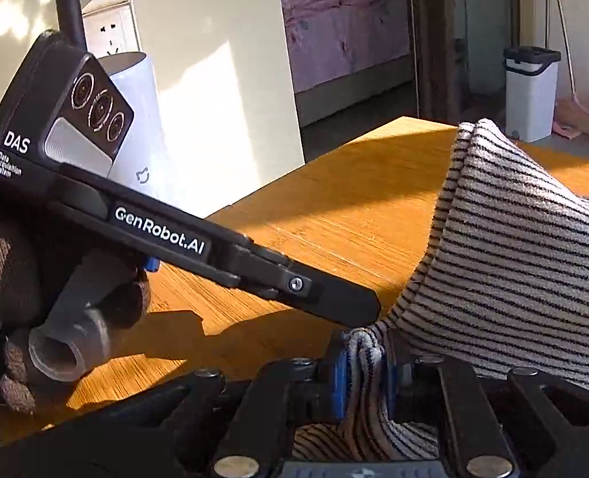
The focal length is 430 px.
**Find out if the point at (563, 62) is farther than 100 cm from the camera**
Yes

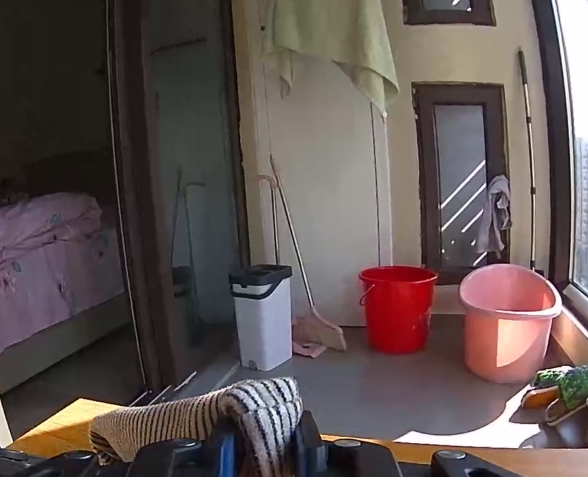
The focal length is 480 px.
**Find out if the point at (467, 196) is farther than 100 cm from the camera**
Yes

